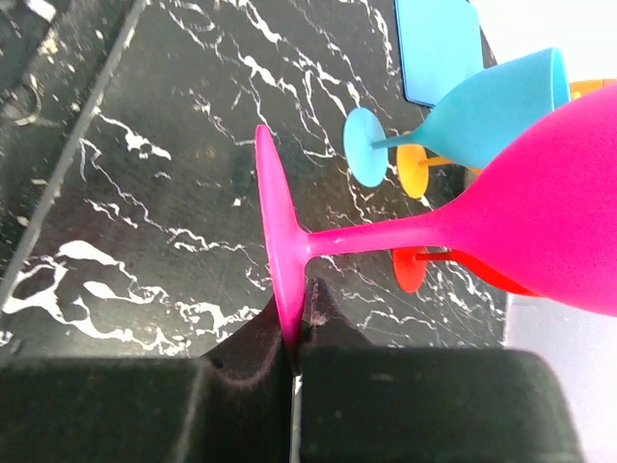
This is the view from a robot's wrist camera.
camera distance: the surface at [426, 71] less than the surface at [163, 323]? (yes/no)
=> No.
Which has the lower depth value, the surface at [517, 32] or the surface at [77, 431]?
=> The surface at [77, 431].
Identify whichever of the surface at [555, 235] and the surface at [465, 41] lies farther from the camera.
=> The surface at [465, 41].
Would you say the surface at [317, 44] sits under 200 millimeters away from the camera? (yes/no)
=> No.
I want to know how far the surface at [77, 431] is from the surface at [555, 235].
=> About 115 millimeters.
